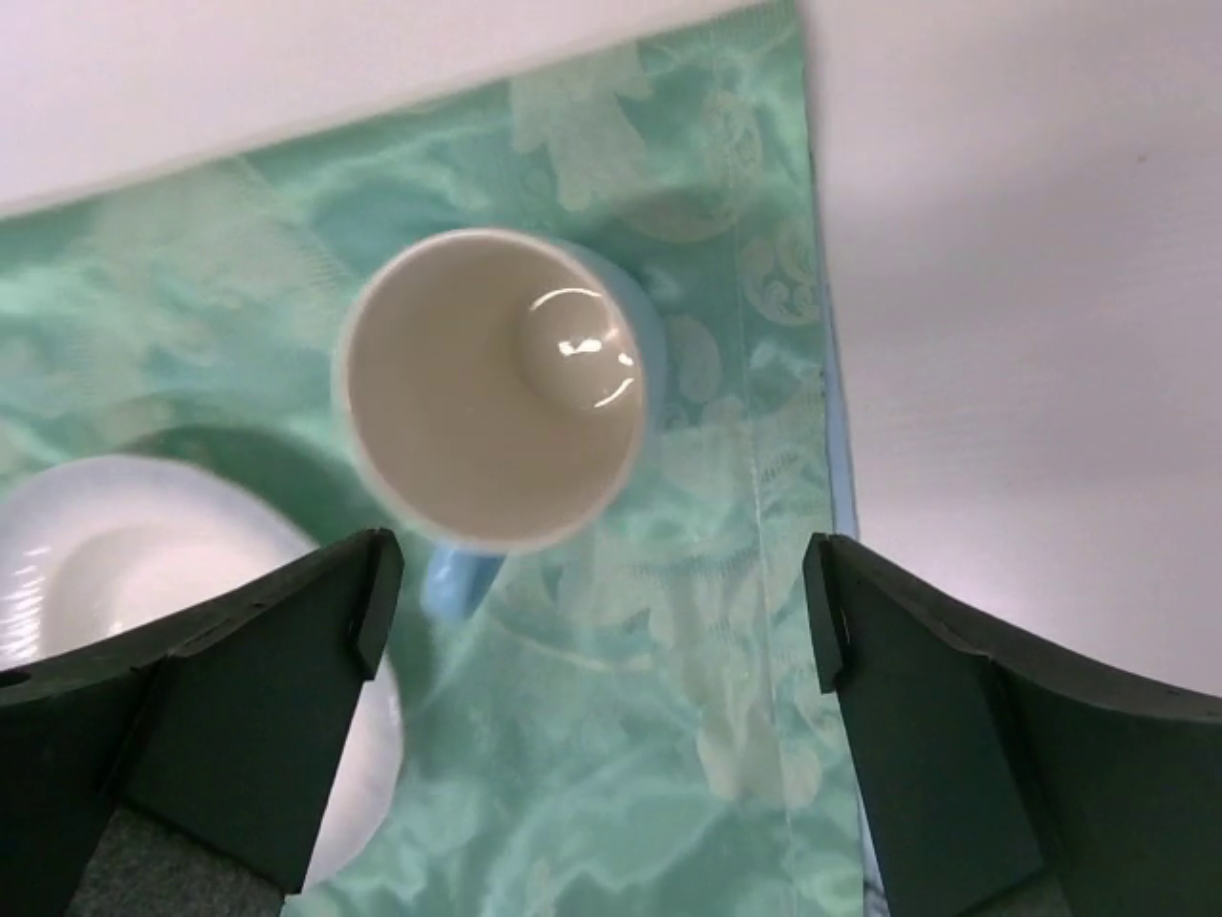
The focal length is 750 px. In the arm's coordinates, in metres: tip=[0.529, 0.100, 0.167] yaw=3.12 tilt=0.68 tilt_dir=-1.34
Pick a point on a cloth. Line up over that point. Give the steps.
Cloth: pixel (625, 736)
Spot straight below the gripper: (689, 428)
Error right in the image ≈ -0.025 m
Error up in the image ≈ -0.135 m
Image right, in the arm's axes = (cos(yaw), sin(yaw)) = (cos(3.12), sin(3.12)) = (-1.000, 0.022)
Image up, in the arm's axes = (-sin(yaw), cos(yaw)) = (-0.022, -1.000)
Move = error right × image right + error up × image up = -0.025 × (-1.000, 0.022) + (-0.135) × (-0.022, -1.000) = (0.028, 0.134) m
Goal = tip + move = (0.529, 0.100) + (0.028, 0.134) = (0.557, 0.234) m
Distance to move = √(0.028² + 0.134²) = 0.137 m
Lined up before moving (within 0.02 m)? 0.137 ≥ 0.02, so no
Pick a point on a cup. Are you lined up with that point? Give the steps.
Cup: pixel (503, 354)
Spot straight below the gripper: (689, 428)
Error right in the image ≈ -0.067 m
Error up in the image ≈ 0.028 m
Image right, in the arm's axes = (cos(yaw), sin(yaw)) = (cos(3.12), sin(3.12)) = (-1.000, 0.022)
Image up, in the arm's axes = (-sin(yaw), cos(yaw)) = (-0.022, -1.000)
Move = error right × image right + error up × image up = -0.067 × (-1.000, 0.022) + 0.028 × (-0.022, -1.000) = (0.066, -0.029) m
Goal = tip + move = (0.529, 0.100) + (0.066, -0.029) = (0.595, 0.071) m
Distance to move = √(0.066² + (-0.029)²) = 0.072 m
Lined up (within 0.02 m)? 0.072 ≥ 0.02, so no
